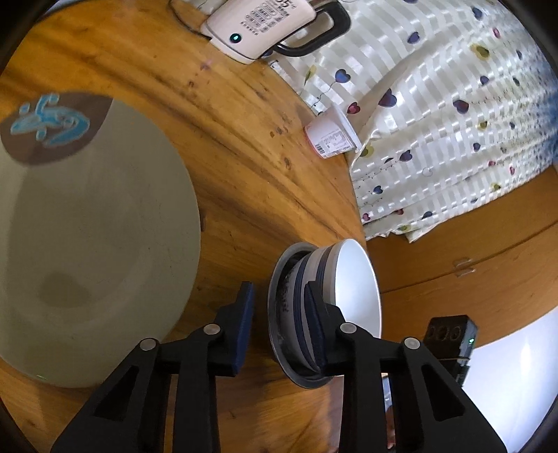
In this image, the depth of the surface at column 372, row 214 is roughly 1.01 m.
The surface at column 386, row 331 lies at roughly 0.87 m from the camera.
From the lens, the surface at column 289, row 99 is about 0.43 m away.
The scene depth at the surface at column 364, row 353 is 0.06 m.
The estimated depth of the surface at column 177, row 337 from the camera is 0.11 m.
